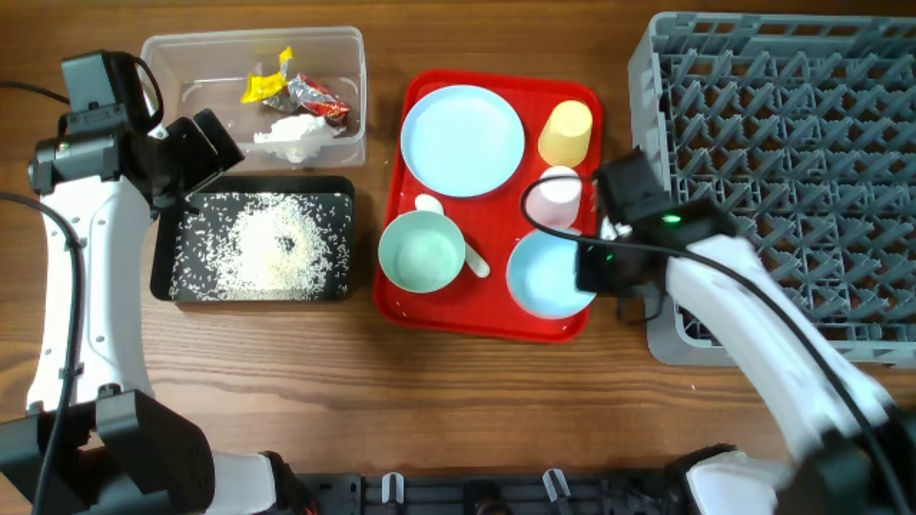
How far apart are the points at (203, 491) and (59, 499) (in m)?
0.088
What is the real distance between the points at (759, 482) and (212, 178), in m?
0.601
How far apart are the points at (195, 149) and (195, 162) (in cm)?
1.3
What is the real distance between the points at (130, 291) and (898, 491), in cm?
55.3
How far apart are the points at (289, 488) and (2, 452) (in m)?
0.351
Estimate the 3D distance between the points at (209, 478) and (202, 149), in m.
0.354
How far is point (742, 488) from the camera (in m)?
0.572
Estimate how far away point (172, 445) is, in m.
0.429
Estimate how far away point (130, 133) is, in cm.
53.1
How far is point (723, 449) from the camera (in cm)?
69.3
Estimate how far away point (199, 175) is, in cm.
68.6
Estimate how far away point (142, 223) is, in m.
0.514
